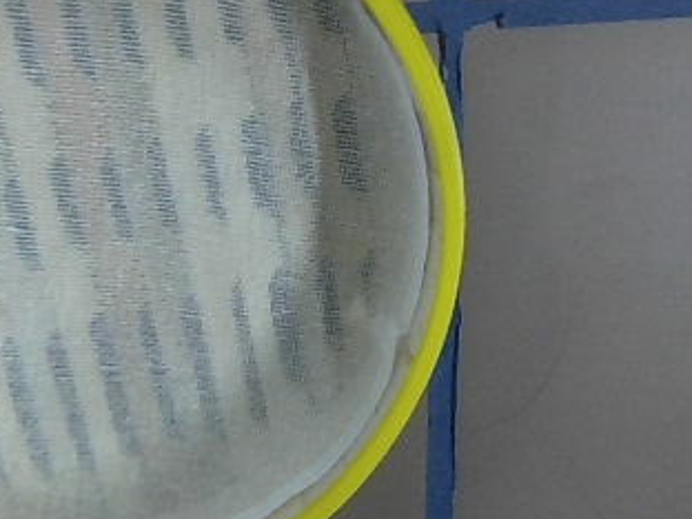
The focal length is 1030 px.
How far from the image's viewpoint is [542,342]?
36.7 cm

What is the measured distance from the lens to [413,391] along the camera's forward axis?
0.317 metres

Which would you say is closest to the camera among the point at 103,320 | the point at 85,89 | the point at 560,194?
the point at 85,89

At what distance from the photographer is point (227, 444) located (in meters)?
0.339

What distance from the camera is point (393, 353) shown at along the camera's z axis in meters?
0.323

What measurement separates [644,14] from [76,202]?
0.188m

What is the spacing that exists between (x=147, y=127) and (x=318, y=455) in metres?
0.117

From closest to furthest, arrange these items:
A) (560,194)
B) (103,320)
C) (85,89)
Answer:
(85,89) < (103,320) < (560,194)

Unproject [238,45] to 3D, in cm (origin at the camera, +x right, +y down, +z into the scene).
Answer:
(-3.2, -6.3, 29.9)

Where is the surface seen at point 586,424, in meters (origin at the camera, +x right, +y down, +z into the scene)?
(0.085, 0.059, 0.383)

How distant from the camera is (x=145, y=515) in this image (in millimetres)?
339

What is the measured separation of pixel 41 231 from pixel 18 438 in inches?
2.73

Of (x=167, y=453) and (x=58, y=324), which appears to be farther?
(x=167, y=453)

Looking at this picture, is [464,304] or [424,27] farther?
[464,304]

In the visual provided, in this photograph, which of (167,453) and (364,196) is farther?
(167,453)

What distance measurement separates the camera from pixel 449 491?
383 mm

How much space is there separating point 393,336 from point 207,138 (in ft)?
0.276

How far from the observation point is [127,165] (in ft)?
1.029

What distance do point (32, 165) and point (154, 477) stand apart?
4.37 inches

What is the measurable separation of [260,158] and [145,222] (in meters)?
0.042

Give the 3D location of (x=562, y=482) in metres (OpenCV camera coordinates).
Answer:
(0.078, 0.081, 0.390)

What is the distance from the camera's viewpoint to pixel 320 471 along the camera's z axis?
0.330 meters

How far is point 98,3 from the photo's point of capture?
28.7cm
